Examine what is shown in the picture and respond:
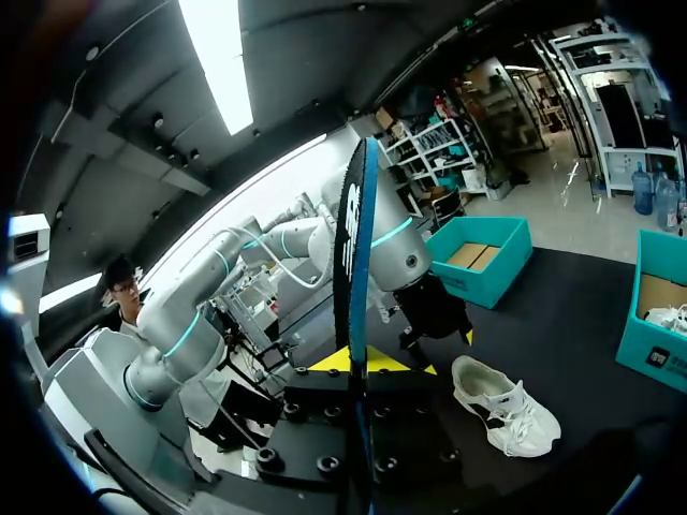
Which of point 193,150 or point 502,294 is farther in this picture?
point 193,150

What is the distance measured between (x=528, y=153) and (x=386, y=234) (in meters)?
5.67

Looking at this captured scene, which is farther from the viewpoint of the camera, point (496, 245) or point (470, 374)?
point (496, 245)

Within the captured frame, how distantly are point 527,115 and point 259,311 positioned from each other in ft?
20.96

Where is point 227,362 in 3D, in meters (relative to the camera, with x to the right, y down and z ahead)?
(-1.078, 0.795, 1.472)

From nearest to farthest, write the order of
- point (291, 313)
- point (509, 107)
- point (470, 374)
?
point (470, 374) < point (291, 313) < point (509, 107)

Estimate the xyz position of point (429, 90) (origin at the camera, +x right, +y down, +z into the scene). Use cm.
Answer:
(98.6, -245.9, 239.5)

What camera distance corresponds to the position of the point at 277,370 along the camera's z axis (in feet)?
5.79

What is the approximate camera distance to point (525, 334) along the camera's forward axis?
1.417 feet

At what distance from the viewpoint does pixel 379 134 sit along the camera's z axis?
4.71 m

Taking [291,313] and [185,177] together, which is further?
[185,177]

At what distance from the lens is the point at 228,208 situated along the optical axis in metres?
4.19

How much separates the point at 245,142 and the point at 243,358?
4288 mm

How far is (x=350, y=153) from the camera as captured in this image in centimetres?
483.2

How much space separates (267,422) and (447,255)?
1.44 metres

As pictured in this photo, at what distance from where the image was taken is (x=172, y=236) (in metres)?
3.72

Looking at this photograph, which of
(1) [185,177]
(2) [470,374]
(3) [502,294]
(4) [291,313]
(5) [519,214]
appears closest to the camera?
(2) [470,374]

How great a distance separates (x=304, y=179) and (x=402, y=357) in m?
4.72

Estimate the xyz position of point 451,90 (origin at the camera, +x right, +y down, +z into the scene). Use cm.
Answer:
(128.2, -244.2, 229.3)

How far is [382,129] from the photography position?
4.75 meters

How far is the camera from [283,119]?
408.8 centimetres

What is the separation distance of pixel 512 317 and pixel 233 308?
2137 mm

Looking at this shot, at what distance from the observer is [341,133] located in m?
4.71
